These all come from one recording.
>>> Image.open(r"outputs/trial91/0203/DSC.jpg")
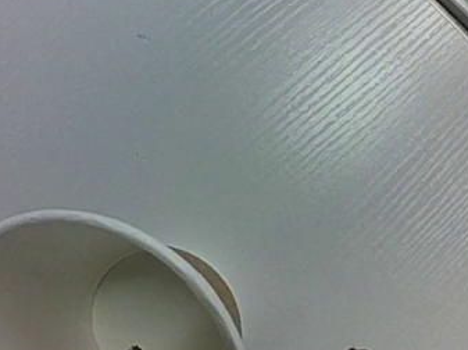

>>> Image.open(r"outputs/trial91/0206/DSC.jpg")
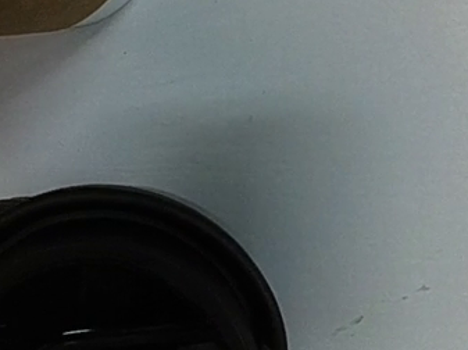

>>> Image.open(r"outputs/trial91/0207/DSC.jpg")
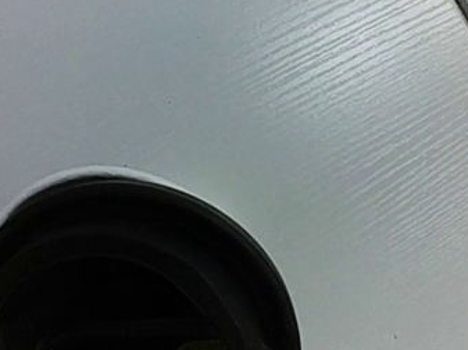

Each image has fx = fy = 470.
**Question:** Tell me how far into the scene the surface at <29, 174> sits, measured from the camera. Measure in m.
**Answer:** 0.212

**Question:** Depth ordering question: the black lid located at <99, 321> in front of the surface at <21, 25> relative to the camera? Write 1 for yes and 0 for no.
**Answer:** 1

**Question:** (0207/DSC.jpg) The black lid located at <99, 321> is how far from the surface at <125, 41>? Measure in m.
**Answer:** 0.145

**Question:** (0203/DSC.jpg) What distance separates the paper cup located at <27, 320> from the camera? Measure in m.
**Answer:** 0.132

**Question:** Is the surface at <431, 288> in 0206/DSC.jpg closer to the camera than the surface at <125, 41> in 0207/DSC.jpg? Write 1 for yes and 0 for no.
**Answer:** 1

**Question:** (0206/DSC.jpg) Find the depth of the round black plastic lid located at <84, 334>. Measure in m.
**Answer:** 0.102

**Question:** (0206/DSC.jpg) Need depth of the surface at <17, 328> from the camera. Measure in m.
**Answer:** 0.099

